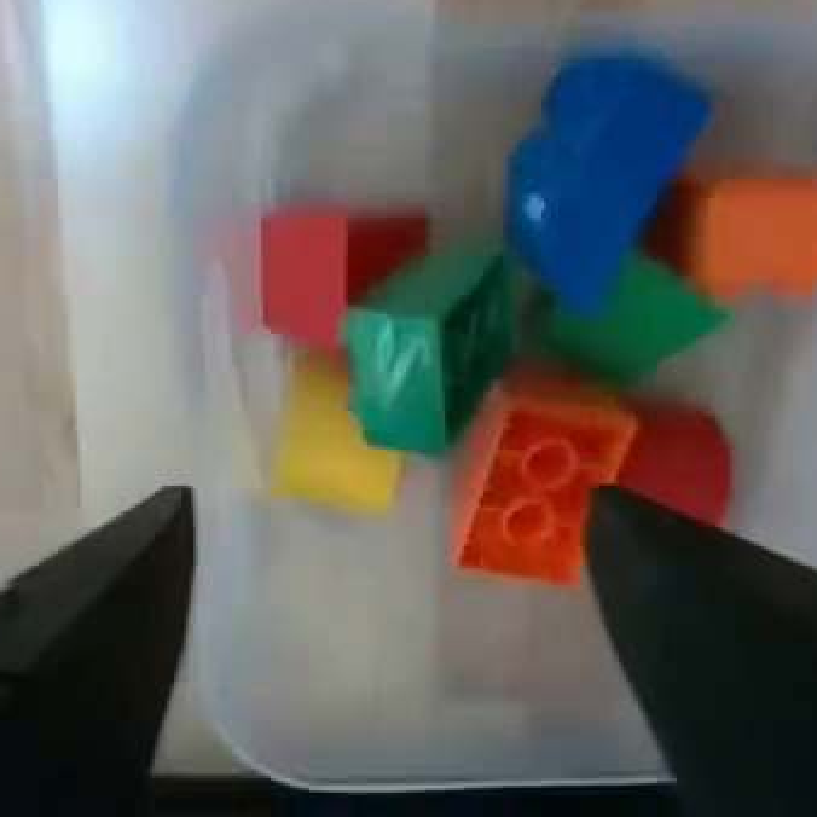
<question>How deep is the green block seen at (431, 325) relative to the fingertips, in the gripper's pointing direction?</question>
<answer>approximately 4.4 cm</answer>
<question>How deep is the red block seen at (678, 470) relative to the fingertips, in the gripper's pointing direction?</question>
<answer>approximately 7.4 cm</answer>
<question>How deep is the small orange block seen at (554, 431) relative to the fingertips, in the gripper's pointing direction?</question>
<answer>approximately 6.9 cm</answer>
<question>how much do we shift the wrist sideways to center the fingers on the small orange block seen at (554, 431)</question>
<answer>right: 4.4 cm</answer>
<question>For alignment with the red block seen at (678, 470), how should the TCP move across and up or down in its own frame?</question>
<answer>right: 7.7 cm / down: 2.7 cm</answer>
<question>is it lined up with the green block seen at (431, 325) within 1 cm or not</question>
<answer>no</answer>
